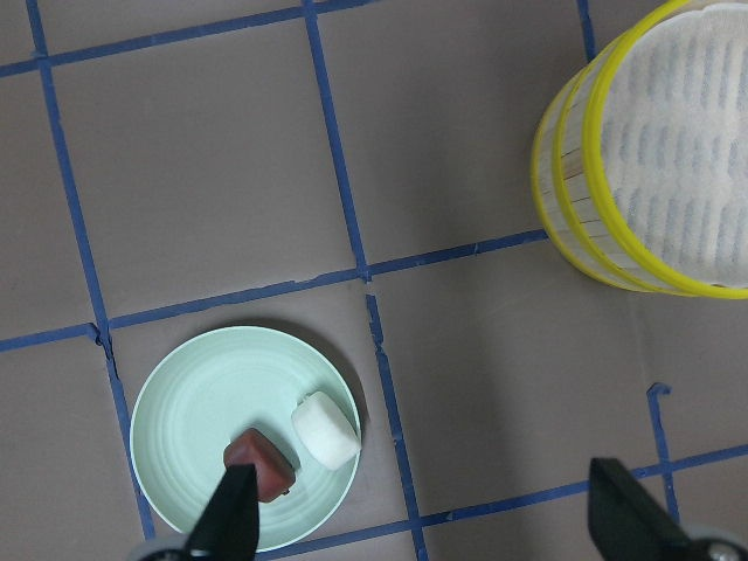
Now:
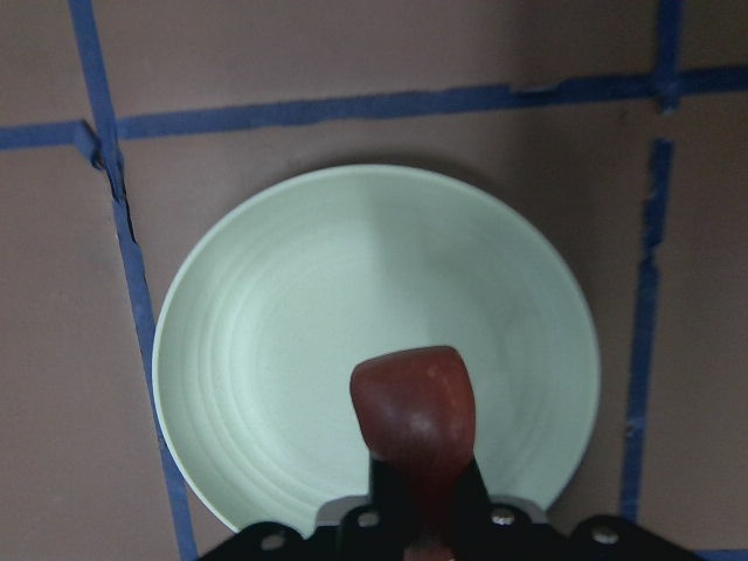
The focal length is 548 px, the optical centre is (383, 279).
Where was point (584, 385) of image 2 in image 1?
[355, 418]
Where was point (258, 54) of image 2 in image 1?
[176, 281]
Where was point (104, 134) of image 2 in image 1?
[102, 328]
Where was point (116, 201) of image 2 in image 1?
[108, 359]
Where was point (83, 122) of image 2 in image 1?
[91, 323]
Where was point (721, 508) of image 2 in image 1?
[457, 483]
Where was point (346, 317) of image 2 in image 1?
[232, 403]
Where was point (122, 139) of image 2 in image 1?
[111, 329]
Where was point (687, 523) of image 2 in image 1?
[441, 495]
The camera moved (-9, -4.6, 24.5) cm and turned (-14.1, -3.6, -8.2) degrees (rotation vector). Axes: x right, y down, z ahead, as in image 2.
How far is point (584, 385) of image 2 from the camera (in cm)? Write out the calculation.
Match in image 1: (355, 418)
Lens distortion: small
Without the rotation = (355, 418) rotated by (14.1, 3.6, 8.2) degrees = (380, 278)
Disparity in x = 380 - 584 = -204 px
Pixels from centre = 380 - 383 = -3 px
Depth = (focal length · move right - pixels from centre · move ahead) / disparity = (548 · (-9) - (-3) · 24.5) / (-204) = (-4932 - (-73.5)) / (-204) = -4858.5 / (-204) = 23.8 cm
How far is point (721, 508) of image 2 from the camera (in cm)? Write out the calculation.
Match in image 1: (457, 483)
Lens distortion: small
Without the rotation = (457, 483) rotated by (14.1, 3.6, 8.2) degrees = (468, 351)
Disparity in x = 468 - 721 = -253 px
Pixels from centre = 468 - 383 = 85 px
Depth = (focal length · move right - pixels from centre · move ahead) / disparity = (548 · (-9) - 85 · 24.5) / (-253) = (-4932 - 2082.5) / (-253) = -7014.5 / (-253) = 27.7 cm
